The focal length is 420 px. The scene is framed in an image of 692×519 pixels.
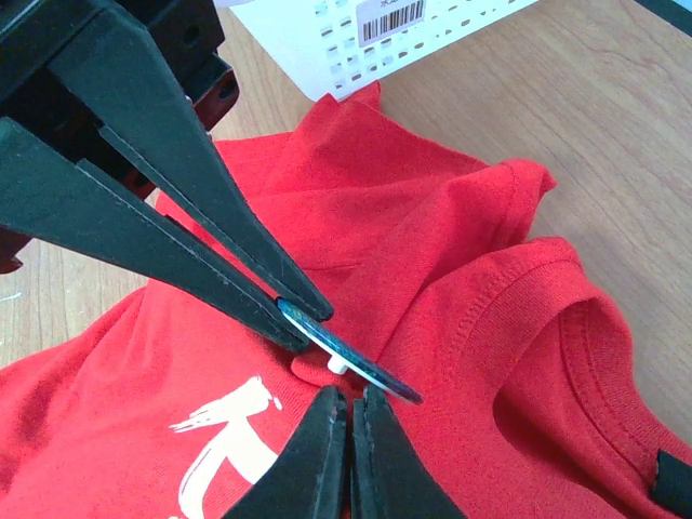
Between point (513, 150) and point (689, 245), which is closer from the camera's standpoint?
point (689, 245)

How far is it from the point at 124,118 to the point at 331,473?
3.08 inches

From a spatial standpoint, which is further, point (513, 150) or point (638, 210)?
point (513, 150)

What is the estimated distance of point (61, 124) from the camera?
0.092m

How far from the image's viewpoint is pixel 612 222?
193mm

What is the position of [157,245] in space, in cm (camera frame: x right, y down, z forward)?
(-4.0, -0.2, 9.1)

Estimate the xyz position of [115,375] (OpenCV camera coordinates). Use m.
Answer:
(-0.104, 0.053, 0.189)

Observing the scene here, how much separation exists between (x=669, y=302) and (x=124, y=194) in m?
0.201

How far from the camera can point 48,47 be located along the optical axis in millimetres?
82

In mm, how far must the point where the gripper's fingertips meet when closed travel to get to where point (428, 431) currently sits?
46

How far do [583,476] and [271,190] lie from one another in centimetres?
18.3

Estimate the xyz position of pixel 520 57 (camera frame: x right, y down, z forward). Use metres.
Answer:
(0.105, -0.120, 0.252)

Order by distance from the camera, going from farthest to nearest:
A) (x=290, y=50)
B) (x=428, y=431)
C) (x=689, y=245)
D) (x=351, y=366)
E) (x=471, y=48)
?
(x=471, y=48) → (x=290, y=50) → (x=689, y=245) → (x=428, y=431) → (x=351, y=366)

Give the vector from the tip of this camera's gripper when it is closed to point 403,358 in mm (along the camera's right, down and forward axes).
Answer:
(17, -1, 38)

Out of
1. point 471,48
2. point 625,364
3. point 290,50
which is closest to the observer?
point 625,364

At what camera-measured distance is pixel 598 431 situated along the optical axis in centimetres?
14.9

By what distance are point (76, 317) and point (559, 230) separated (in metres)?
0.270

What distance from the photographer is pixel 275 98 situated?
29.2 centimetres

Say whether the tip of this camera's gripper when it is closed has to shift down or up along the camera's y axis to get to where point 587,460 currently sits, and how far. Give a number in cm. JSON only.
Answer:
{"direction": "down", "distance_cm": 3.7}

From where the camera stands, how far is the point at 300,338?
0.342 ft

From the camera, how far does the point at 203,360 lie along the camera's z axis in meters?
0.176

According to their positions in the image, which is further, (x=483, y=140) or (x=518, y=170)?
(x=483, y=140)

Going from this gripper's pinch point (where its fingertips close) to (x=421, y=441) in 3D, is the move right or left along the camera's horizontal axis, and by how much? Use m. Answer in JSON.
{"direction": "right", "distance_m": 0.021}

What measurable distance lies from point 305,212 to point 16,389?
0.545ft

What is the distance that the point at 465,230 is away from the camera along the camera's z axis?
17.0cm

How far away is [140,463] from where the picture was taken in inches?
6.47

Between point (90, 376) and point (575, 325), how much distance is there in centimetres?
21.1
